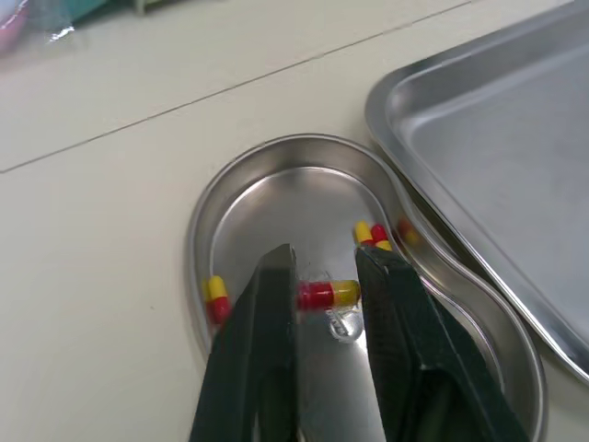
Estimate how far from the lens pixel (294, 151) is. (in inches)

approximately 7.6 inches

how far between pixel (5, 57) and pixel (516, 242)
(in inches)

approximately 13.6 inches

Looking at this photo, is pixel (423, 332) or pixel (516, 242) farther from where the picture was taken?

pixel (516, 242)

What's the depth to pixel (289, 225), in inches?

approximately 7.1 inches

What's the camera's distance to pixel (132, 129), in inches?

approximately 9.0 inches

